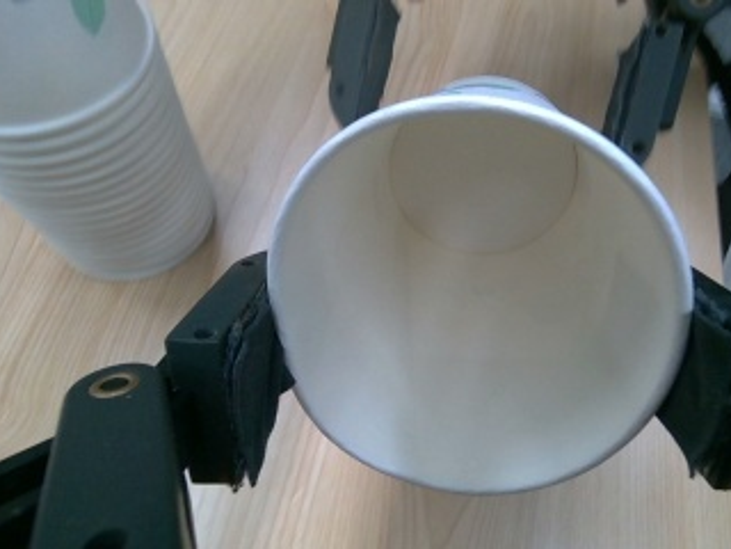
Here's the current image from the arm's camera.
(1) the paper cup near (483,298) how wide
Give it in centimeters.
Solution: 6.6cm
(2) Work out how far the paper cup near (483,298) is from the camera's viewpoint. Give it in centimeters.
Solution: 14.0cm
